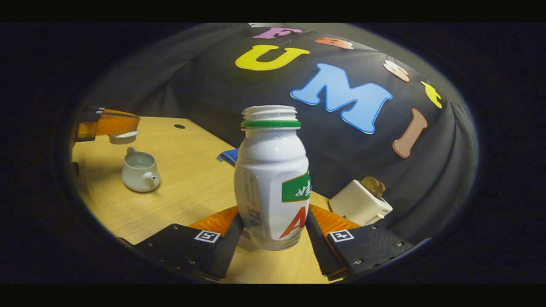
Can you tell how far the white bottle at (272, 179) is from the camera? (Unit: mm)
83 millimetres
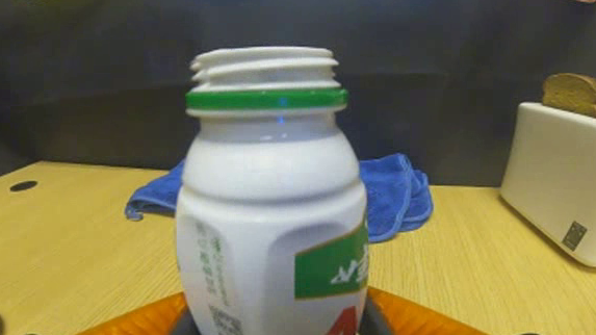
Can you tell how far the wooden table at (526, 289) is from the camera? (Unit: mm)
198 millimetres
